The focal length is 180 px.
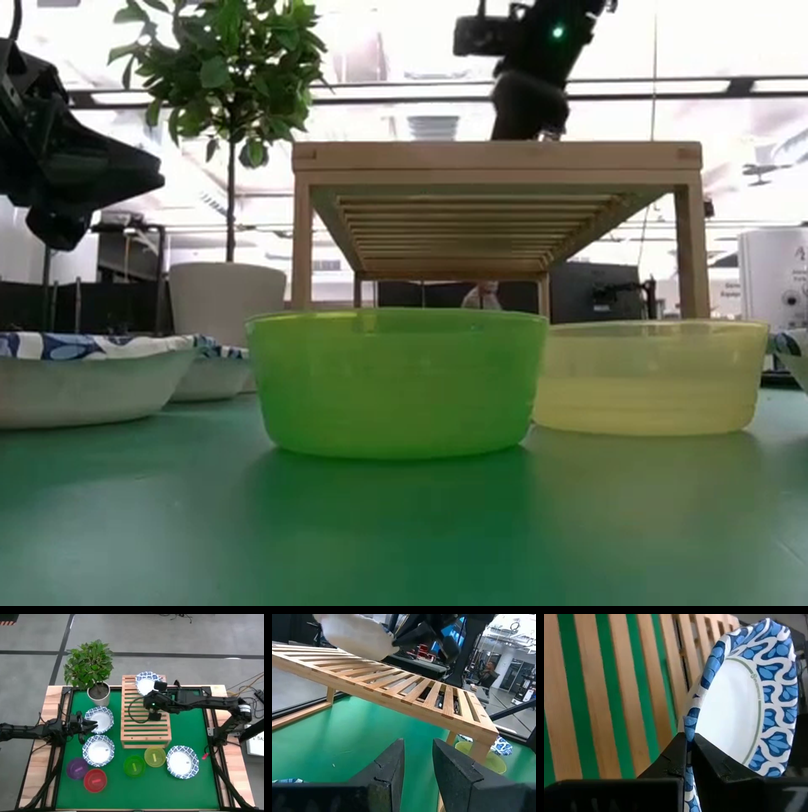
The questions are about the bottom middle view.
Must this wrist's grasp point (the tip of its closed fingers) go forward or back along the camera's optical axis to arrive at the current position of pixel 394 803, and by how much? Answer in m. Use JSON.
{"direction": "back", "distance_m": 0.041}

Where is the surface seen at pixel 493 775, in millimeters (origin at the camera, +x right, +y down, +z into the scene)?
(32, 22, 62)

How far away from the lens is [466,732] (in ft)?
0.704

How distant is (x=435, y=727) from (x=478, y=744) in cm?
40.1

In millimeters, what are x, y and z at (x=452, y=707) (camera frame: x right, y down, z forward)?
(67, -7, 249)

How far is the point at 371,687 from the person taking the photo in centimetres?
23.2

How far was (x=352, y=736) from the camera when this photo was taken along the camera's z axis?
0.418 metres

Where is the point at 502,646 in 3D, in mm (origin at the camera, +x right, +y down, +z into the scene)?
(2236, -1515, 4037)

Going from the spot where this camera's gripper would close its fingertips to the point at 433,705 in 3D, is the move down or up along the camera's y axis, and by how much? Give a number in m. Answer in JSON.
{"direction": "up", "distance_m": 0.030}

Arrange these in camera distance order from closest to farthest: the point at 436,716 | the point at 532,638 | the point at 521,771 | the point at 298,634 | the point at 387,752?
the point at 387,752 → the point at 436,716 → the point at 521,771 → the point at 532,638 → the point at 298,634

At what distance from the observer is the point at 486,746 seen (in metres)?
0.214

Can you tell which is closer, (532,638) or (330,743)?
(330,743)

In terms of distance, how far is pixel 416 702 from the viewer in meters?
0.225

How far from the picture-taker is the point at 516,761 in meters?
0.551

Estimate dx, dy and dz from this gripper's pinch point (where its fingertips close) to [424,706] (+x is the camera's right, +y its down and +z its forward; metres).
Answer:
(0.016, -0.029, 0.113)

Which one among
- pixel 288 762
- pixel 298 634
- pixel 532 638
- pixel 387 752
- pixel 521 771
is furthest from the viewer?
pixel 298 634

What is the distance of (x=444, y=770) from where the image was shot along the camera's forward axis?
0.084 metres

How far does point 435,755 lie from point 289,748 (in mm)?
327

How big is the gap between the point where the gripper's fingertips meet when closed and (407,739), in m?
0.377

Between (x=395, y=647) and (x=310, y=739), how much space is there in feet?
0.852

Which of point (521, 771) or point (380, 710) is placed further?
point (380, 710)

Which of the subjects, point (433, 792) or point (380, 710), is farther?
point (380, 710)

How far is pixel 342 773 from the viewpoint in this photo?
1.002 ft

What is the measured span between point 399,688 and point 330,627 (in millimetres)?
198

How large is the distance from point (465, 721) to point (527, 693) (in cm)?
470.7

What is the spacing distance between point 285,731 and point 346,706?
216mm

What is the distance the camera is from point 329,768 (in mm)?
309
